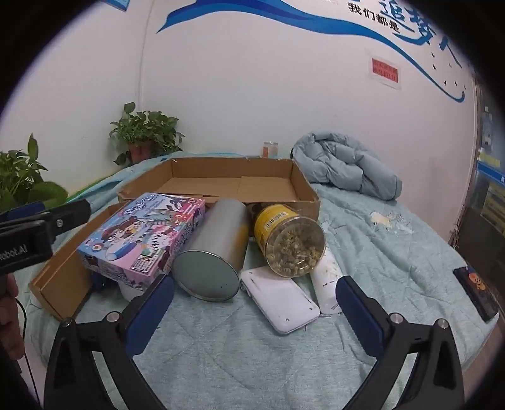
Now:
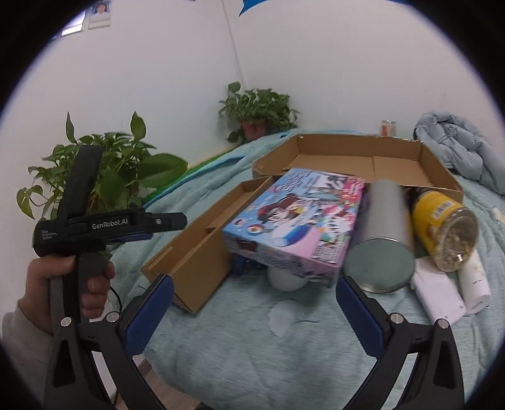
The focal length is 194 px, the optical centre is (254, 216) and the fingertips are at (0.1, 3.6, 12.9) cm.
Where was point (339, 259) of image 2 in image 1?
[150, 269]
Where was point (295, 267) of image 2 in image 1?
[123, 278]
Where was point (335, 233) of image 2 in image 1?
[155, 248]
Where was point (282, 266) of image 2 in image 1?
[116, 278]
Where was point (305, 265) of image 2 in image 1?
[127, 275]
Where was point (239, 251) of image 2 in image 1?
[90, 266]
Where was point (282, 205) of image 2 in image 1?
[123, 226]
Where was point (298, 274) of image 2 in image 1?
[128, 284]
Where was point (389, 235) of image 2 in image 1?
[206, 247]
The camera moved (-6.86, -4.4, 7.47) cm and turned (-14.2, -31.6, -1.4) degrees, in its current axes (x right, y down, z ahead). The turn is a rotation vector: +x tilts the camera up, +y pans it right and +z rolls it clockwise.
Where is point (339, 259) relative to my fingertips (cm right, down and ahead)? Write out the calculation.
In image 1: (150, 269)
Lens distortion: too large to triangulate
Estimated depth ≈ 15.1 cm
Right of the camera ≈ 7.2 cm
Down from the camera ≈ 3.7 cm
From the fingertips = (right, down, depth) − fingertips = (7.2, 3.7, 15.1) − (0.1, 3.6, 12.9) = (7.1, 0.1, 2.2) cm
Between the fingers? no
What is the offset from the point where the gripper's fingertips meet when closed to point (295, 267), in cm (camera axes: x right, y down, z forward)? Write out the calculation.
In image 1: (123, 278)
Lens distortion: too large to triangulate
Estimated depth ≈ 17.2 cm
Right of the camera ≈ 3.8 cm
Down from the camera ≈ 4.7 cm
From the fingertips = (right, down, depth) − fingertips = (3.8, 4.7, 17.2) − (0.1, 3.6, 12.9) = (3.7, 1.1, 4.3) cm
Between the fingers? no
